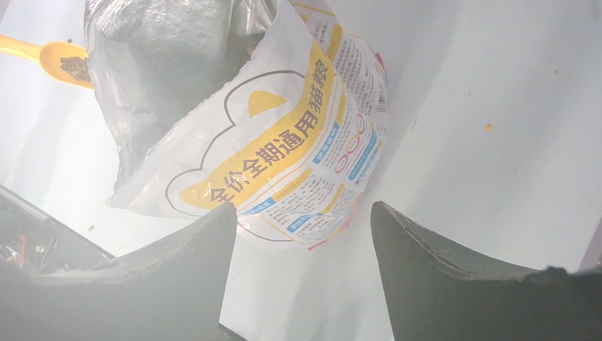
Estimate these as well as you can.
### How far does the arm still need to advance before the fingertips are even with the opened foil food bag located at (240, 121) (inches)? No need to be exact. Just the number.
2

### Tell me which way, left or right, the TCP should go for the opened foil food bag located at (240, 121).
left

